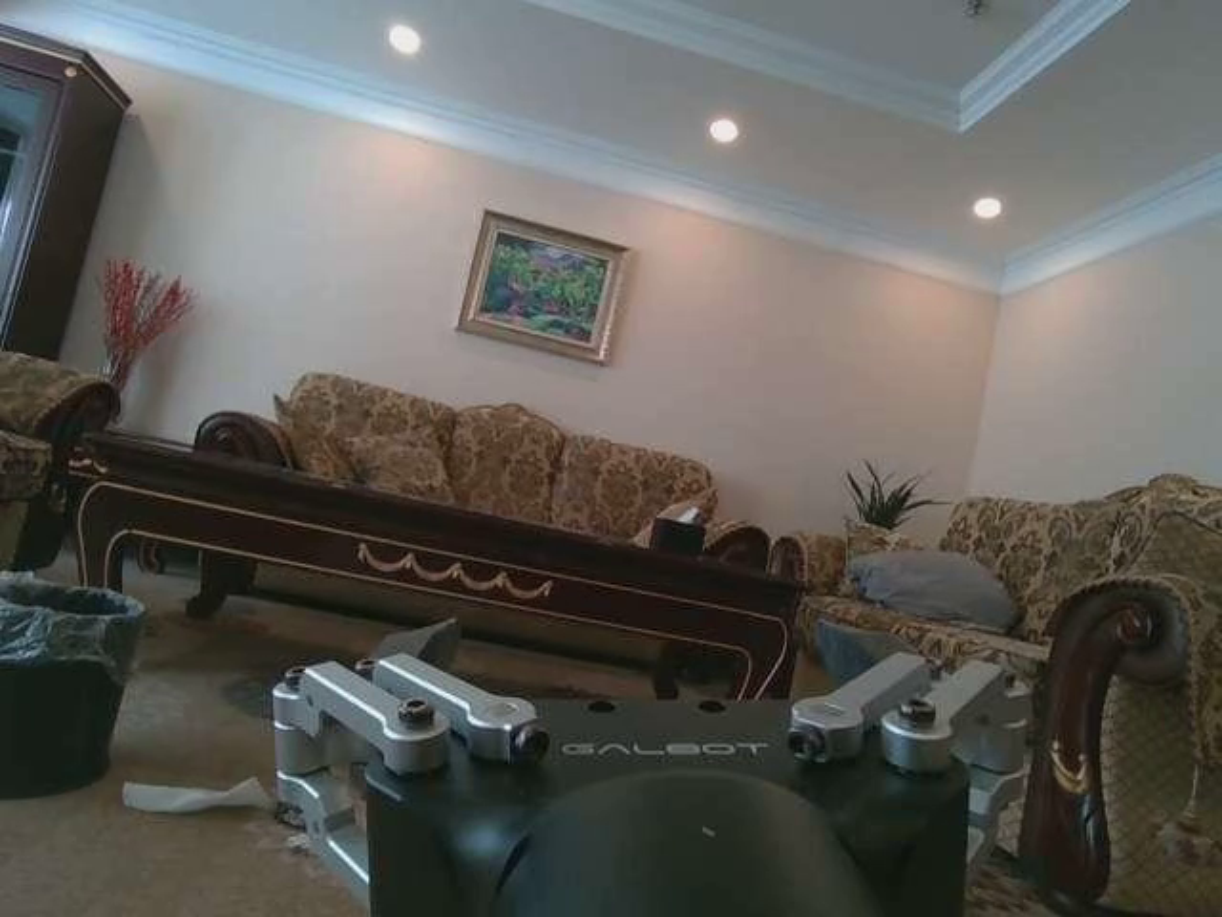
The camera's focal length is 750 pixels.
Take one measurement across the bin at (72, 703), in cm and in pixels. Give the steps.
Actual size ≈ 32.8 cm
Edge pixels: (72, 587), (72, 789)
Size in the image = 789 − 587 = 202 px
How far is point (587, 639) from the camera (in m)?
2.88
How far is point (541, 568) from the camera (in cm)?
178.4
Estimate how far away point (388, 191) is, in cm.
384.0
